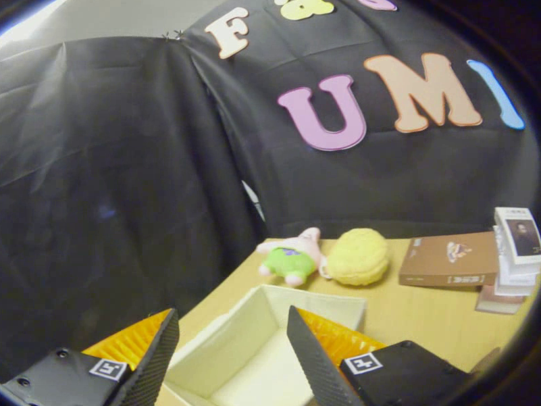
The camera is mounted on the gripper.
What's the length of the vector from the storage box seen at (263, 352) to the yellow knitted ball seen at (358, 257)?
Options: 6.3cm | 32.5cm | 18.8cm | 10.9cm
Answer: 32.5cm
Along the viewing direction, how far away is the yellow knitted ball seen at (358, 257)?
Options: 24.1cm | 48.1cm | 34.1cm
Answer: 48.1cm
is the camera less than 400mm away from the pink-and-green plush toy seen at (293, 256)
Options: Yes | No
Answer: No
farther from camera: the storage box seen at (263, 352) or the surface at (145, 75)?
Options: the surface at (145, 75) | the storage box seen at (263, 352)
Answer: the surface at (145, 75)
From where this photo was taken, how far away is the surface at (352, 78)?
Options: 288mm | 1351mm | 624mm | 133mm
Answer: 624mm
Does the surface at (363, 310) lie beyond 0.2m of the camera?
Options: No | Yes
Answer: Yes
